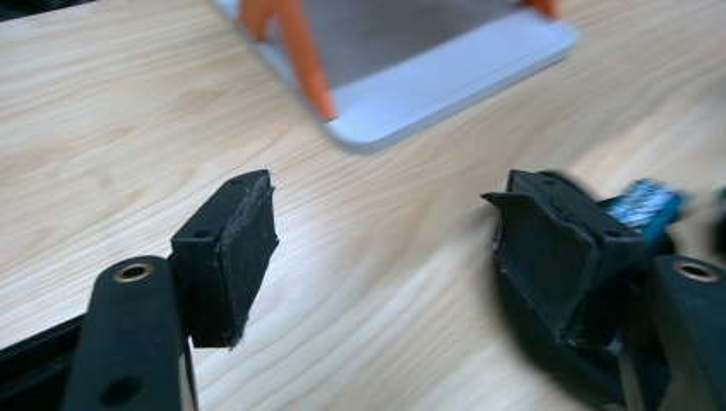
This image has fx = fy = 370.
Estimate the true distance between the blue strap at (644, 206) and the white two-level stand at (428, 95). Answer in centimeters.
15.9 cm
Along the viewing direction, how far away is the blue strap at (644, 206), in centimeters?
15.7 cm
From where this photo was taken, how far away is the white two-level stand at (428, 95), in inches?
10.7 in
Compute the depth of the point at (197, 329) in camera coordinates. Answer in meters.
0.078 m
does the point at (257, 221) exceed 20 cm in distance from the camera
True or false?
False
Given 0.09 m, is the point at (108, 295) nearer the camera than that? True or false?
True
